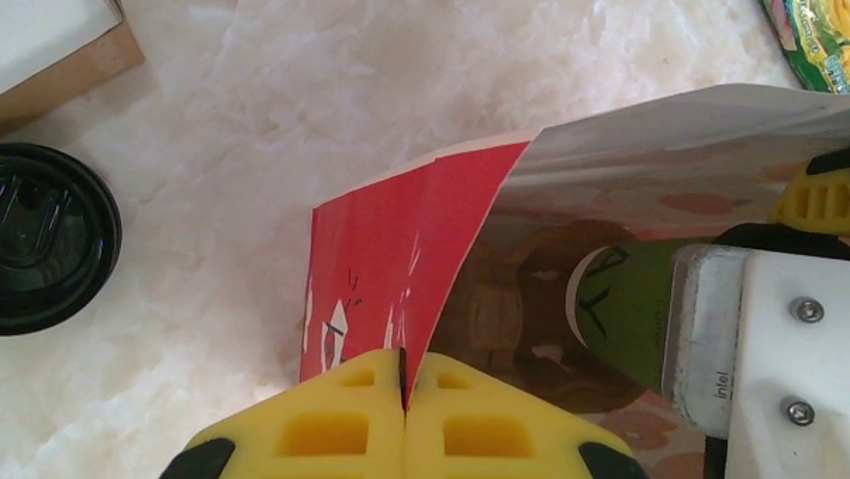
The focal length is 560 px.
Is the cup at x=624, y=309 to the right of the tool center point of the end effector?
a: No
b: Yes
b
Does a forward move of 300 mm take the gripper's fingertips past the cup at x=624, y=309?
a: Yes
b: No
a
